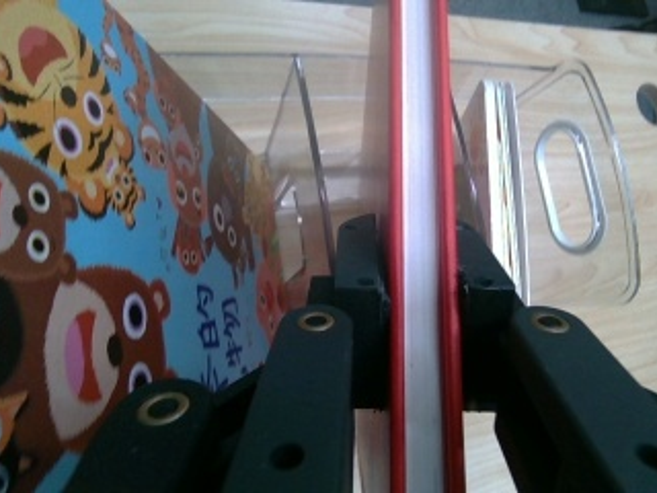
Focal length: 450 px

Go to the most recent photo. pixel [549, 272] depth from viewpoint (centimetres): 27.8
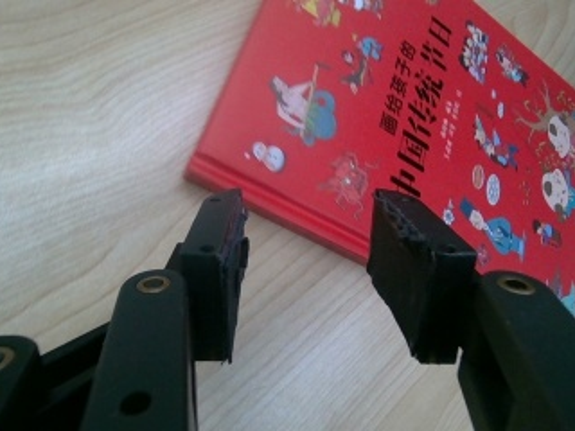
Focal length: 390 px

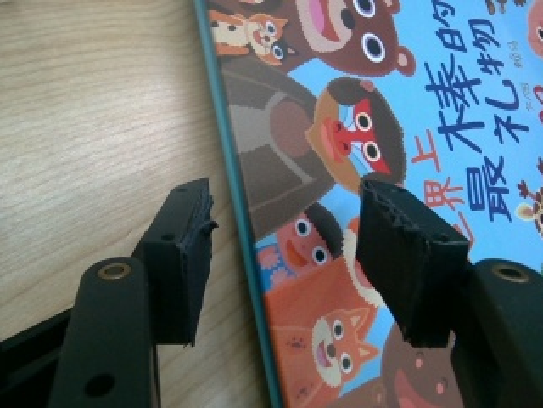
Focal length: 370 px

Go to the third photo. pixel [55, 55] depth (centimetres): 10.5
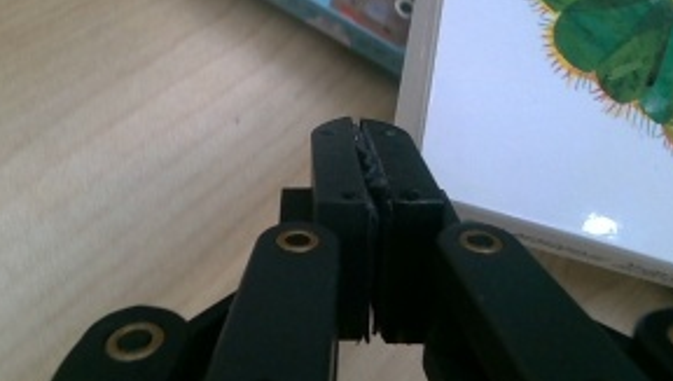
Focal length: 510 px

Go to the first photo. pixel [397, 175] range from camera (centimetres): 9.0
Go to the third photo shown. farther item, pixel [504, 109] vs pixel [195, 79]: pixel [504, 109]
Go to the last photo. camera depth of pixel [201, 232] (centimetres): 12.6
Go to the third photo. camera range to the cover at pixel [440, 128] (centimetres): 14.9
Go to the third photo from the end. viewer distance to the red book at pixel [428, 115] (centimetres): 19.6
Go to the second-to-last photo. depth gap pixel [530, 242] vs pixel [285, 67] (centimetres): 4.4
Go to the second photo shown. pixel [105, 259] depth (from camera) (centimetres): 12.7
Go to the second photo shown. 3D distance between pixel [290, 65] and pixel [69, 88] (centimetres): 8.5
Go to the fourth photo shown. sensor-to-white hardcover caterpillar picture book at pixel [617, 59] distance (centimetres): 10.7
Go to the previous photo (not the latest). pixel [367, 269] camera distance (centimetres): 9.5
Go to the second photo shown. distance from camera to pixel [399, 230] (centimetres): 8.7
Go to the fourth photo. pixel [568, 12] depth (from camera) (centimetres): 10.5
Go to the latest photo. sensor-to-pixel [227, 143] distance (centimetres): 13.3
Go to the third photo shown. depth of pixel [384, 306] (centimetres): 10.6
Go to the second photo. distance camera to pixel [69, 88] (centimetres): 13.1
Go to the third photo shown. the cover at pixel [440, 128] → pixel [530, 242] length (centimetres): 6.5
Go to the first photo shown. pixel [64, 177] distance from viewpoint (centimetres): 10.3
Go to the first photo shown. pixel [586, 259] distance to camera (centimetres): 25.2
